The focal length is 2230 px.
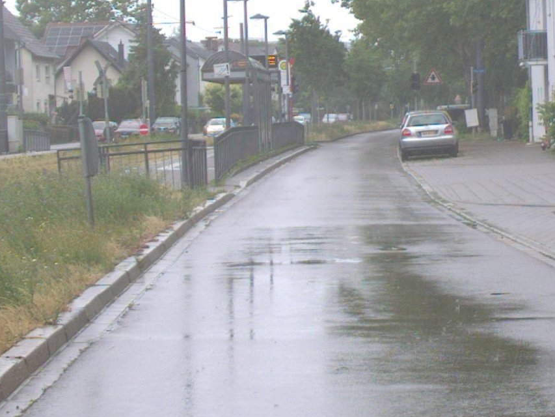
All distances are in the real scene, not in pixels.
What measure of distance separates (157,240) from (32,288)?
7902 millimetres

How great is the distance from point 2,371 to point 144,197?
564 inches

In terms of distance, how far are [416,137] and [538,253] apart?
4443cm

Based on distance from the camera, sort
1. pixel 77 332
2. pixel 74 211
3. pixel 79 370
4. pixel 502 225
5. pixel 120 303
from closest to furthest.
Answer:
pixel 79 370 < pixel 77 332 < pixel 120 303 < pixel 74 211 < pixel 502 225

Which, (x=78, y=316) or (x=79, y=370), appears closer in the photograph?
(x=79, y=370)

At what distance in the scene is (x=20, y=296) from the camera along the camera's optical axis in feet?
50.2

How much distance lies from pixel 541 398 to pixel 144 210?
15169 mm

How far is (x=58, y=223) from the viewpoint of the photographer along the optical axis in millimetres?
21242

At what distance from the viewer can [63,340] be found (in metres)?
13.8

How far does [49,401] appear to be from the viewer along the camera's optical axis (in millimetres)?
11891

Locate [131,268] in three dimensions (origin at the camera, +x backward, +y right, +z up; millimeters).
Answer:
(-19678, -1282, -523)

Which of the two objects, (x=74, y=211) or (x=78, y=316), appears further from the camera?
(x=74, y=211)

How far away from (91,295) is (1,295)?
1.73 meters

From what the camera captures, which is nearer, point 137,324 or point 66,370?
point 66,370

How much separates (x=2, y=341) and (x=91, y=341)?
5.74 ft

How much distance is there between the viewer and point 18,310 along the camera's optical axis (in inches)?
598

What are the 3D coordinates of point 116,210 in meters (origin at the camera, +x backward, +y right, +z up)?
(-25.16, -1.81, -0.02)

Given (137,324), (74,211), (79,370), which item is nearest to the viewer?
(79,370)

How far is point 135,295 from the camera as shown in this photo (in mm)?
18321

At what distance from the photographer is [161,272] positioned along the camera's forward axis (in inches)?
821

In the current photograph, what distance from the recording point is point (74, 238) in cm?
2047

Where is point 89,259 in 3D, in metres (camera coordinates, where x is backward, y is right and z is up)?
(-19.86, -1.67, -0.45)

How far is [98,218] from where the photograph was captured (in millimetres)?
22801
